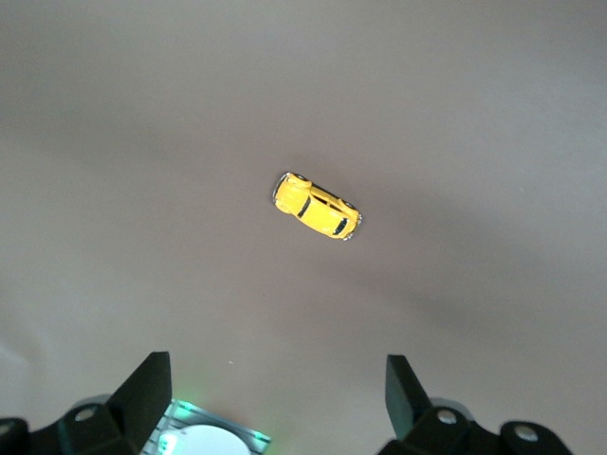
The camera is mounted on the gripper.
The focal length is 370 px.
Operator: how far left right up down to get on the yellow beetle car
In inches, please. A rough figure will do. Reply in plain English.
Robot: Along its own axes, the gripper should go toward the yellow beetle car by 1 inch to the right and 2 inches up.
